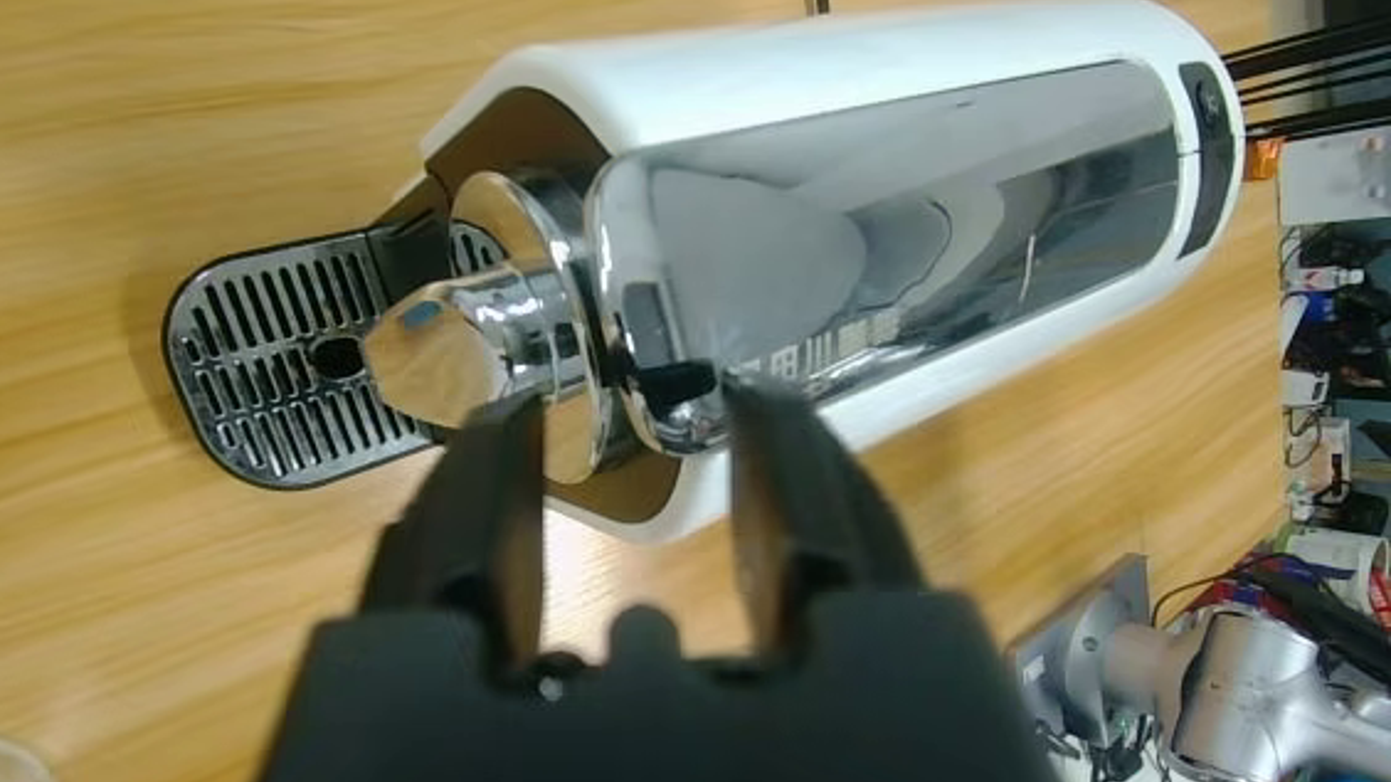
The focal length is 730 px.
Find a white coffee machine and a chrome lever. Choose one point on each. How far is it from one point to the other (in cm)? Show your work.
White coffee machine: at (898, 176), depth ≈ 14.0 cm
Chrome lever: at (553, 312), depth ≈ 13.4 cm
Difference in the image plane ≈ 7.1 cm
Depth difference = 14.0 − 13.4 = 0.6 cm
Total distance = √(difference in the image plane² + depth difference²) = √(7.1² + 0.6²) = 7.1 cm
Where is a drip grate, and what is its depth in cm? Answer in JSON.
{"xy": [294, 368], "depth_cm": 26.0}
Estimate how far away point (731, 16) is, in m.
0.36
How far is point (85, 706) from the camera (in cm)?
26.1
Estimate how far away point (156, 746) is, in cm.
27.4
